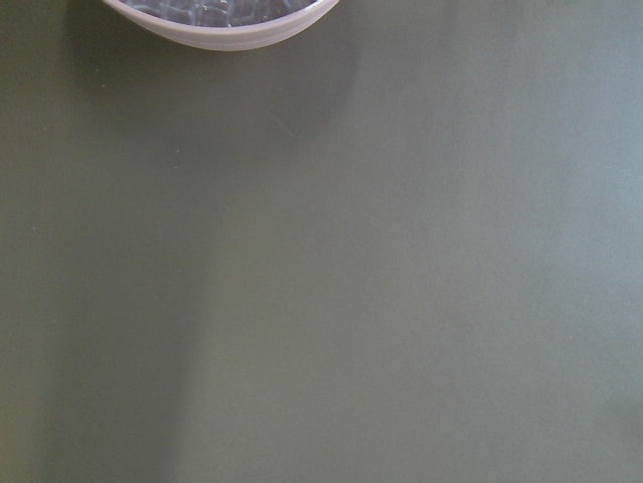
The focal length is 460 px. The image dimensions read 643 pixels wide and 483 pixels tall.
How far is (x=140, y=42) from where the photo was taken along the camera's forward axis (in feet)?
1.062

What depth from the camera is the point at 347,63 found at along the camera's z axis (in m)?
0.338

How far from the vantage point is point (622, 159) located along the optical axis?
1.174ft

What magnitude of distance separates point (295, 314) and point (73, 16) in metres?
0.258

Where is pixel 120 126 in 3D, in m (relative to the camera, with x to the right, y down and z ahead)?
(-0.141, -0.079, 0.323)

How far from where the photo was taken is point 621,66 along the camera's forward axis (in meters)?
0.358

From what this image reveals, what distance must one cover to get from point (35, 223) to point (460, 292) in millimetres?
305

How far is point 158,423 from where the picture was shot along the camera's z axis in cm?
32.6

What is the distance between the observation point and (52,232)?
319 millimetres

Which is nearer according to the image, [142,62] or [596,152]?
[142,62]

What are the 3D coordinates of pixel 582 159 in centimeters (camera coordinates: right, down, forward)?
(19.8, -6.2, 35.5)

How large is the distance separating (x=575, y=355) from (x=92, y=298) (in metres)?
0.357

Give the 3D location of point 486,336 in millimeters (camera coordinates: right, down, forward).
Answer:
(123, 72, 348)

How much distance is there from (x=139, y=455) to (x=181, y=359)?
0.072 m

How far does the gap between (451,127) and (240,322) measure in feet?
0.690

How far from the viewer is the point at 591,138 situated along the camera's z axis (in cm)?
35.5

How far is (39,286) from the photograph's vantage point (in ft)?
1.043

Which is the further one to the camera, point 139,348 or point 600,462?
point 600,462

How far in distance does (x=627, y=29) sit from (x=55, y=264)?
0.458 metres

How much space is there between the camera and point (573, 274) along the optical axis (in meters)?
0.354
